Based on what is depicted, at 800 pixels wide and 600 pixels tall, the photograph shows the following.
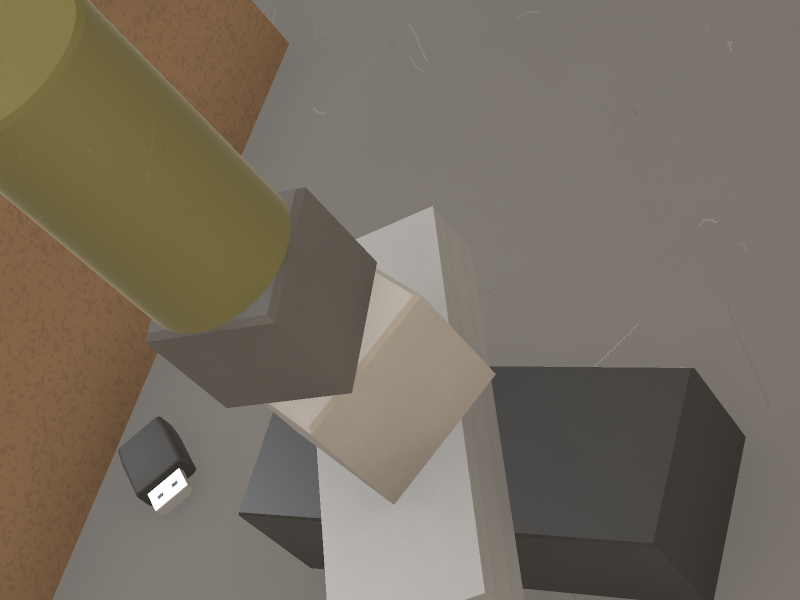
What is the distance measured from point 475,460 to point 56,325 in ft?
0.629

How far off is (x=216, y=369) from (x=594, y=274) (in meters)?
0.164

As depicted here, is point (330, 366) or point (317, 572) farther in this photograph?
point (317, 572)

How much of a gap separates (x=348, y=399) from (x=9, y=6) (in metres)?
0.121

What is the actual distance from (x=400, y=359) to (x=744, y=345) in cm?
12.2

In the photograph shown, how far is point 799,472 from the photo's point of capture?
42.8cm

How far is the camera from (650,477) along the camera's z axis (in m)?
0.401

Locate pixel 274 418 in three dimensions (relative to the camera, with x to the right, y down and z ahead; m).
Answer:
(-0.037, 0.035, 0.476)

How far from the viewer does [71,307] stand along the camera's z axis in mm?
544

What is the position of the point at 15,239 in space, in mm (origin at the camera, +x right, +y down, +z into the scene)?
(-126, -20, 523)

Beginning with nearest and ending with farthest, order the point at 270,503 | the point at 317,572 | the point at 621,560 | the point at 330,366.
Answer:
1. the point at 330,366
2. the point at 621,560
3. the point at 270,503
4. the point at 317,572

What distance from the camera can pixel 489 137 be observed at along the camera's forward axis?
0.552 meters

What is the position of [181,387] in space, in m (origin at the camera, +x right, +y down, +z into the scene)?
(-0.077, 0.031, 0.563)

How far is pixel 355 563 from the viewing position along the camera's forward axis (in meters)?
0.402

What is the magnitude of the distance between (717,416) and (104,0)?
0.263 metres

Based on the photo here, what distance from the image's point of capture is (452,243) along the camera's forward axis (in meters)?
0.457

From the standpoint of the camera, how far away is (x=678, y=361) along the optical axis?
0.465 m

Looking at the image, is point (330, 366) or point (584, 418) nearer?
point (330, 366)

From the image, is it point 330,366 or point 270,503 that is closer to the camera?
point 330,366

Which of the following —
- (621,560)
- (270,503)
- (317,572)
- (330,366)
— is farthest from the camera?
(317,572)

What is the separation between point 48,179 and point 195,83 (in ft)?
0.937

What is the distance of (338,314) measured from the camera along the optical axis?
0.371m

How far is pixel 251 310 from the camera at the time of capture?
1.154 feet
